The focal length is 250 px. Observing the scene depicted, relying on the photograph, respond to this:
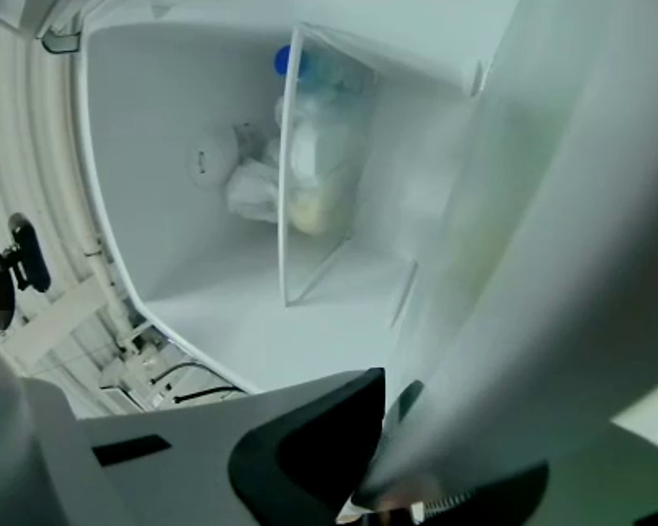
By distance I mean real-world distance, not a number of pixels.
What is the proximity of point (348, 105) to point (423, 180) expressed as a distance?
220 mm

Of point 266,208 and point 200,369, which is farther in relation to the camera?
point 200,369

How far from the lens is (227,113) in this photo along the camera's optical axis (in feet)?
1.340

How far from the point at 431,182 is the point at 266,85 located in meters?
0.397

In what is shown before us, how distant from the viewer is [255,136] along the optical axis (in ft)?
1.591

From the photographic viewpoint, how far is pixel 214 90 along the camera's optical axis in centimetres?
36.1

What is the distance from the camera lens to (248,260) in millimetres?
531

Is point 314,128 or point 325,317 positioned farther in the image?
point 325,317

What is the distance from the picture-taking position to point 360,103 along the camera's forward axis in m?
0.399

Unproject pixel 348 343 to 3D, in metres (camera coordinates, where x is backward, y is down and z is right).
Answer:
(-0.391, 0.129, 0.028)

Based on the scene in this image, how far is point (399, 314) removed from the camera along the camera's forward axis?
0.443 metres

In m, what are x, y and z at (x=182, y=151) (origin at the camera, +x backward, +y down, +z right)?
(-0.372, -0.173, -0.247)

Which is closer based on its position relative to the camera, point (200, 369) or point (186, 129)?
point (186, 129)

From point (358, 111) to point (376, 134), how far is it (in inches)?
3.26

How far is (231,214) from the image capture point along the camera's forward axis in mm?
523

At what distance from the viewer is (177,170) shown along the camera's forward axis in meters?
0.381

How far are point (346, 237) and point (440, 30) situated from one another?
51.0 cm
